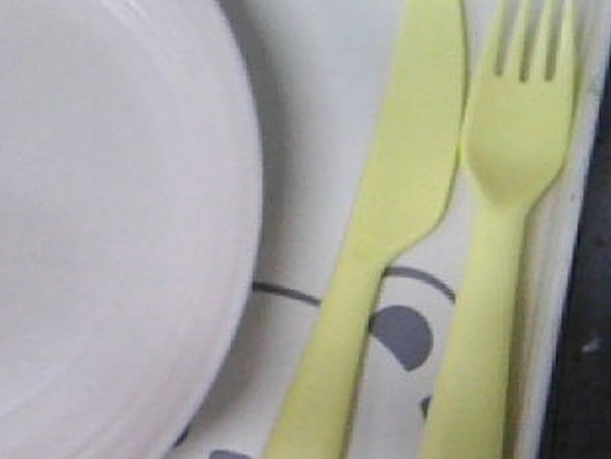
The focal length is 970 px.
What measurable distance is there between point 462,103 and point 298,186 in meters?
0.046

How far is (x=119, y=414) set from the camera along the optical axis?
0.244 metres

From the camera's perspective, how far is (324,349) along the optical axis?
9.35 inches

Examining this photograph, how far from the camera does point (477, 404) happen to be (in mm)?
226

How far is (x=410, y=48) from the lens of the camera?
0.826 ft

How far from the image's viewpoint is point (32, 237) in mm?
258

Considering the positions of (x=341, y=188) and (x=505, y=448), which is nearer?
(x=505, y=448)

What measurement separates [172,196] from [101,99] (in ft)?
0.113

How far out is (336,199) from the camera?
0.817 ft

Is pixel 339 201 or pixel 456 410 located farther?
pixel 339 201

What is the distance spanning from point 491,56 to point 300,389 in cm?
9.5

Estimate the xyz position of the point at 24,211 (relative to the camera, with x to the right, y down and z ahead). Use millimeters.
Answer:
(-76, -5, 260)

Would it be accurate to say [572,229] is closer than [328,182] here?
Yes

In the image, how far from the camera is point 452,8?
25.0cm

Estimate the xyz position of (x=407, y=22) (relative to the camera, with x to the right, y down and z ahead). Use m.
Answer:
(0.026, -0.053, 0.254)

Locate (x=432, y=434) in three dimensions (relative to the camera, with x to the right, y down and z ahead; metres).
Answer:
(0.030, 0.049, 0.229)

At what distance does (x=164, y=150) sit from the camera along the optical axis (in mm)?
258

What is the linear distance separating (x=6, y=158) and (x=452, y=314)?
127mm

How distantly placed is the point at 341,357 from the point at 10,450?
8.9 cm

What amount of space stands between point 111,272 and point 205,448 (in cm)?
5.2

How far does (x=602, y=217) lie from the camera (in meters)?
0.244
